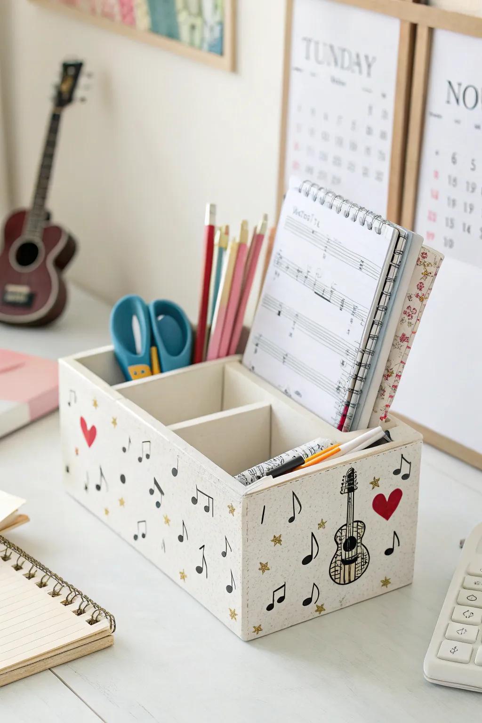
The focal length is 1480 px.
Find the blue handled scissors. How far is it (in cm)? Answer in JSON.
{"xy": [149, 336], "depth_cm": 105.6}
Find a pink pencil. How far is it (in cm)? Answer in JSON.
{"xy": [248, 284], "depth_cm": 103.8}
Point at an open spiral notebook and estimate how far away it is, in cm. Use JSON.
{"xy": [329, 302], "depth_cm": 97.0}
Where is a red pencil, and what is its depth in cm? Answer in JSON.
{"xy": [205, 283], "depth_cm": 104.2}
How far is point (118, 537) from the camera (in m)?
1.001
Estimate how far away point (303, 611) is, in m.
0.920
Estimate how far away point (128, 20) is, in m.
1.311
